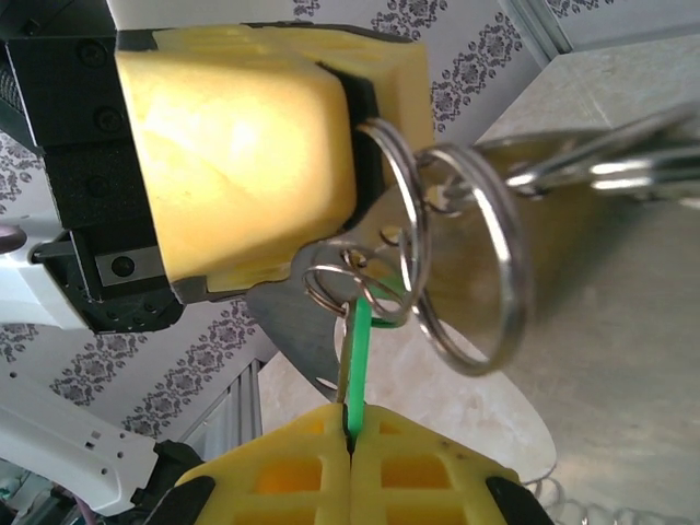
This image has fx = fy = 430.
Determine whether point <423, 408> is located at a distance greater than 700 millimeters from the camera.
Answer:
No
How far does the camera sit from point <15, 380> in mm? Tell me briefly.
Answer:
Around 365 millimeters.
Verify: point <640, 82> has smaller depth from the camera than point <113, 371>.
Answer:
Yes
camera to point <395, 470> distance pls
Give it in mm. Answer in a sentence.
Answer:
Point <395, 470> sits about 72 millimeters away.
quick q: point <70, 170> farther from cam than point <369, 433>?
Answer:
Yes
Measure how far point <70, 170> and point <113, 371> are from each other. Give it in mm. Answer in a sentence.
Answer:
It's about 725 millimeters.
